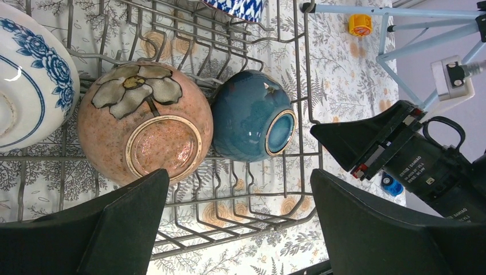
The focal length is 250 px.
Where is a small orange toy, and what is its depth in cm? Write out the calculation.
Pixel: (360, 20)
Endpoints: (349, 25), (371, 25)
Size in the image = 371 - 349 = 22 px
Real size ≈ 5.2 cm
Distance from the camera = focal length * real size / size in the image = 250 * 5.2 / 22 = 59.1 cm
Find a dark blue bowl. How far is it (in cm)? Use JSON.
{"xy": [254, 116], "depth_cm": 27.2}
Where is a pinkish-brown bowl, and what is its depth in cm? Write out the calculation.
Pixel: (145, 118)
Endpoints: (78, 125), (212, 121)
Size in the image = sqrt((212 - 78)^2 + (125 - 121)^2) = 134 px
Real size ≈ 11.2 cm
Distance from the camera = focal length * real size / size in the image = 250 * 11.2 / 134 = 20.9 cm
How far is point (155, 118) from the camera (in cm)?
19.8
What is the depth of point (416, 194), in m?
0.267
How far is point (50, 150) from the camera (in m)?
0.239
